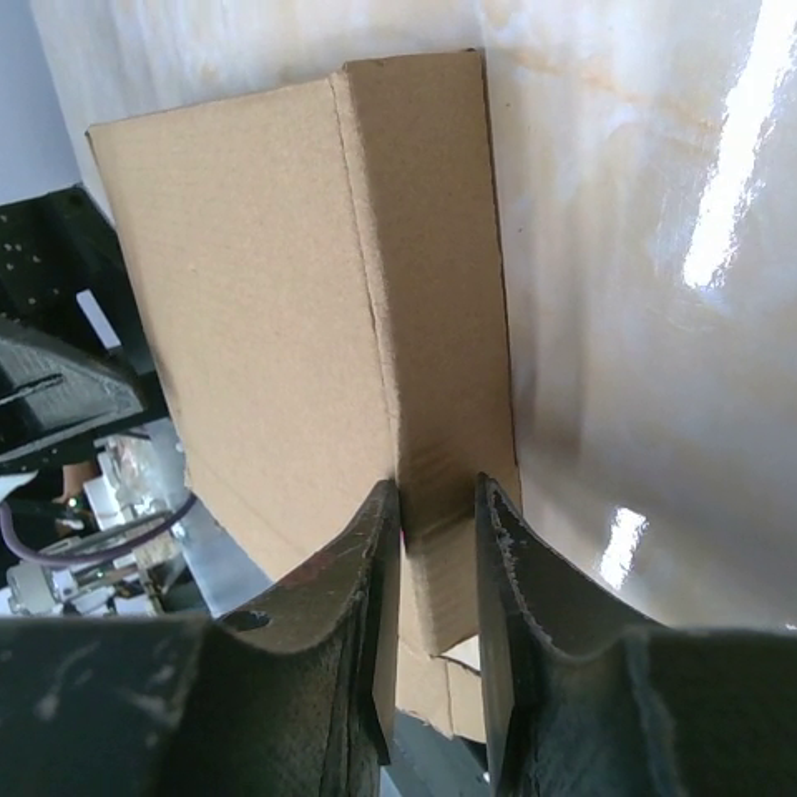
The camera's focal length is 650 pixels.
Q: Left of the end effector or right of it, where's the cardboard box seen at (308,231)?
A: Left.
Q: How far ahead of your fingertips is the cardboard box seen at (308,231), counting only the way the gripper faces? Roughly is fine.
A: About 0.04 m along the axis.
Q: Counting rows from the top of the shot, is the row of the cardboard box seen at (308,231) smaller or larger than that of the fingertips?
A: The row number is smaller for the cardboard box seen at (308,231).
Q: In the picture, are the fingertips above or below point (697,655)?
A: The fingertips appear above point (697,655) in the picture.
